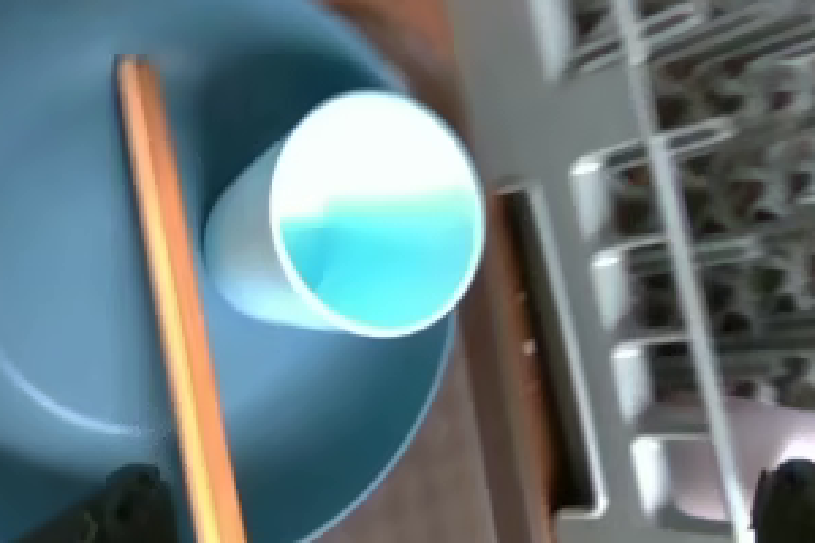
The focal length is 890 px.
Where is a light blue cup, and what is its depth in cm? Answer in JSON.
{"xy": [349, 221], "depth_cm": 32.8}
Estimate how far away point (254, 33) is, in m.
0.322
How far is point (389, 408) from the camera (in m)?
0.324
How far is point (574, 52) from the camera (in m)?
0.377
